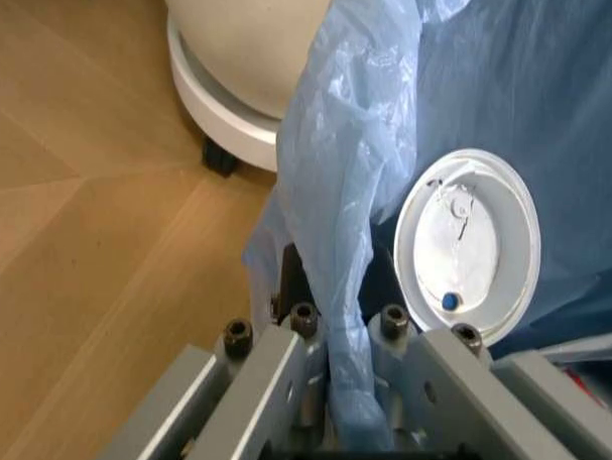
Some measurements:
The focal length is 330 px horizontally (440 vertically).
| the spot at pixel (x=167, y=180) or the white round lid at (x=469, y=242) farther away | spot at pixel (x=167, y=180) |
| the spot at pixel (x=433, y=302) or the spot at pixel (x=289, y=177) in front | spot at pixel (x=289, y=177) |
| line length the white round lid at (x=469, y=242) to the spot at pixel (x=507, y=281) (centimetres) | 2.8 |
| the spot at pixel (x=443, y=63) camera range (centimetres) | 17.5 |
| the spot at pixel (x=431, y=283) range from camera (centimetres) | 19.8 |
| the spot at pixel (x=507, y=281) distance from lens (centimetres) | 19.8 |
